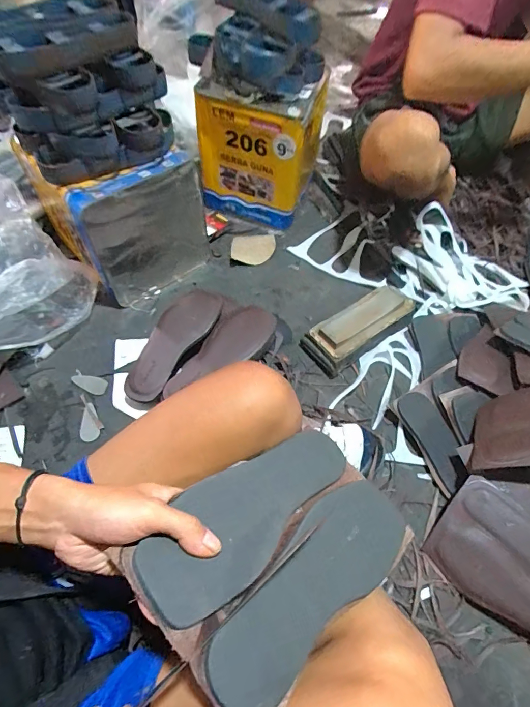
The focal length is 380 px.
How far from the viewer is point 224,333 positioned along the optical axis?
2.387ft

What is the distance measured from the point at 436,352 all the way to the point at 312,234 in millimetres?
418

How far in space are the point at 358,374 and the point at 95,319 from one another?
1.793 feet

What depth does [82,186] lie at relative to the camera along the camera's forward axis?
679mm

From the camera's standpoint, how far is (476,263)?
944 mm

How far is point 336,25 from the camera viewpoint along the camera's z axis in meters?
1.533

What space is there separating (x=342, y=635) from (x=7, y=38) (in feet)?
2.835

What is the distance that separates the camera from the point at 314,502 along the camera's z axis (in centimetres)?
35.0

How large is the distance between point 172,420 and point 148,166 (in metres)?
0.518

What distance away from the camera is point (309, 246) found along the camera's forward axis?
957mm

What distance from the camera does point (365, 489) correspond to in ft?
1.267

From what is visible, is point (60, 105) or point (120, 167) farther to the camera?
point (120, 167)

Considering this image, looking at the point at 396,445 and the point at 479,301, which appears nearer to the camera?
the point at 396,445

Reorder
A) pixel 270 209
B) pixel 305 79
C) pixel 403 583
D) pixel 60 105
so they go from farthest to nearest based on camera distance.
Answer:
pixel 270 209
pixel 305 79
pixel 60 105
pixel 403 583

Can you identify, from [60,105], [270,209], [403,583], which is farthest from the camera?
[270,209]

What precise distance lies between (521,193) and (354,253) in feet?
1.870

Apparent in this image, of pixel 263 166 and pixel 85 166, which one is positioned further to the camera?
pixel 263 166

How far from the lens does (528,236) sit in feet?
3.260

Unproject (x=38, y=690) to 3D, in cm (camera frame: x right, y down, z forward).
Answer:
(-18.4, 27.5, 28.4)

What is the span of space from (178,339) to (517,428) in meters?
0.598

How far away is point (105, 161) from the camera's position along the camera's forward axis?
2.167 feet

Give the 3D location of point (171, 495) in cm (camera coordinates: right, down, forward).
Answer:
(-7.8, 12.0, 30.8)

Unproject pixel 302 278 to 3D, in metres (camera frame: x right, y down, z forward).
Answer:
(0.087, -0.165, 0.893)
